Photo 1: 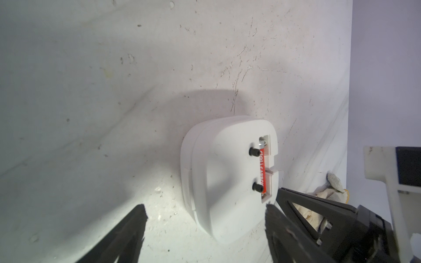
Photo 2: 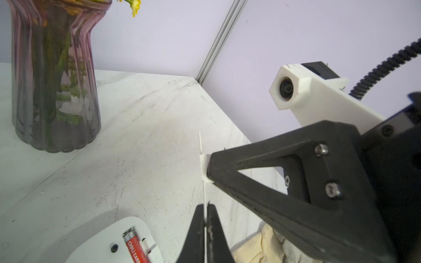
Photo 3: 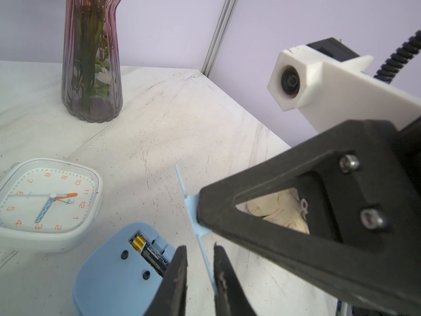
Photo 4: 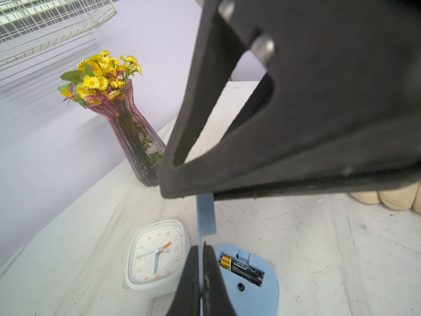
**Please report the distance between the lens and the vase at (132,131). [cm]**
35.8

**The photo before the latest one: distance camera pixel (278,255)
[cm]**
6.6

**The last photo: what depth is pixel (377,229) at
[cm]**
23.9

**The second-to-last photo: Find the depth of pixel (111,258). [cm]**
17.5

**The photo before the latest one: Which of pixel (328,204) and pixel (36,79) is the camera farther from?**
pixel (36,79)

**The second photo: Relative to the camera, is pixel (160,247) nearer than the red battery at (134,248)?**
No

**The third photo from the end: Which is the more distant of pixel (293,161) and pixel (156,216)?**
pixel (156,216)

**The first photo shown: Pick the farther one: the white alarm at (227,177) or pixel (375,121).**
pixel (375,121)

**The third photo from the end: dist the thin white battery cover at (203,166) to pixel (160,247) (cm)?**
20.7

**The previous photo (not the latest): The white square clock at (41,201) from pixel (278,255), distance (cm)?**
23.9

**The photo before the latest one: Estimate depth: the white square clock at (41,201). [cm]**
18.4

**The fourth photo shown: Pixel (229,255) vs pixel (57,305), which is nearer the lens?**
pixel (229,255)

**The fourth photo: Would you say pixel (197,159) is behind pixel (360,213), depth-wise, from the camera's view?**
No

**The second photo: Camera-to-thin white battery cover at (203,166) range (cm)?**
9.4

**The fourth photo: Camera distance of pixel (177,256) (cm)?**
26.3

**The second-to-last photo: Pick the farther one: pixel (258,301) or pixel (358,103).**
pixel (358,103)

